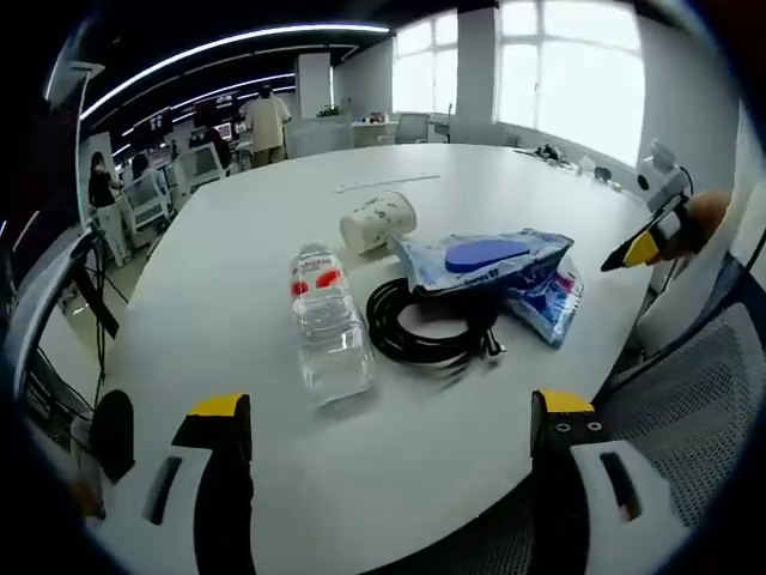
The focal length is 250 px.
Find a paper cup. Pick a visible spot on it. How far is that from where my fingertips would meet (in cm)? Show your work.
Where the fingertips would meet: pixel (386, 382), depth ~ 12.4 cm
Paper cup: pixel (384, 216), depth ~ 30.2 cm
Ahead = object depth - fingertip depth = 30.2 - 12.4 = 17.8 cm
Right of the fingertips ~ -0.5 cm
Down from the fingertips ~ -13.4 cm
Distance = sqrt(ahead**2 + right**2 + down**2) = sqrt(17.8**2 + (-0.5)**2 + (-13.4)**2) = 22.3 cm
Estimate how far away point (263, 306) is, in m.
0.253
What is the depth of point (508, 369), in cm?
19.1
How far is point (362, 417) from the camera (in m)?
0.163
